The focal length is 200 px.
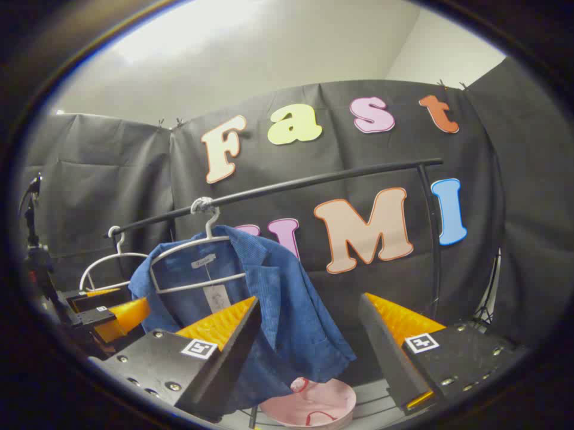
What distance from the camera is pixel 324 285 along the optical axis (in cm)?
69.2

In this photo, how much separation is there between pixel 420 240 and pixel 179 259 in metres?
0.790

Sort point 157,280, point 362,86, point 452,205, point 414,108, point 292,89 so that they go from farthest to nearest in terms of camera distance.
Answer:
point 292,89
point 362,86
point 414,108
point 452,205
point 157,280

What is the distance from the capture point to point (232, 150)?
2.631 feet

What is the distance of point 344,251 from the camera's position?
666 millimetres

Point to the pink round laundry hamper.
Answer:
(311, 405)

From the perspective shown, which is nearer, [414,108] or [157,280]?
[157,280]

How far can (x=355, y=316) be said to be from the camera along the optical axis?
2.140 feet

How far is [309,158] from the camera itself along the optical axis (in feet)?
2.370

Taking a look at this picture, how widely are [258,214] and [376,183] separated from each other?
1.576ft

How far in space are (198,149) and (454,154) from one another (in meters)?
1.224

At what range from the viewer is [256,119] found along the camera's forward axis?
0.799 metres

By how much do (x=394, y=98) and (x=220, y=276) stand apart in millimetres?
1059

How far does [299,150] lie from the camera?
0.738 metres

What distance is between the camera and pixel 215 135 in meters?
0.836

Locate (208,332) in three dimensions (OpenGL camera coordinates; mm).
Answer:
(-47, -74, -82)

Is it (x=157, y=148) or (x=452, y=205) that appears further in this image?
(x=157, y=148)

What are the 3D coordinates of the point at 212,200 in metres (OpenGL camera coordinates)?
(-0.157, 0.035, -0.381)
